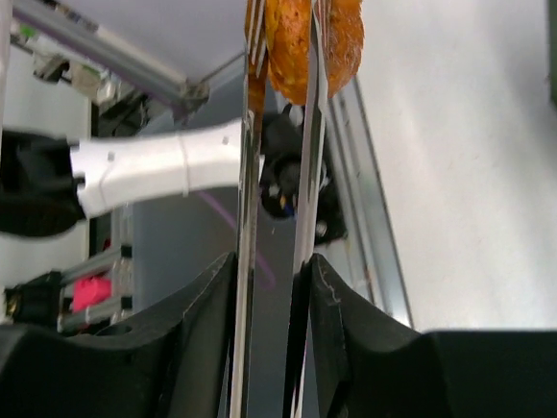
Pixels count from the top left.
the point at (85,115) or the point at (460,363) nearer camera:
The point at (460,363)
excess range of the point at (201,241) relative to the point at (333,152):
12.5 cm
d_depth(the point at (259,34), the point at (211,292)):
4.0 cm
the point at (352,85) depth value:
56.4 cm
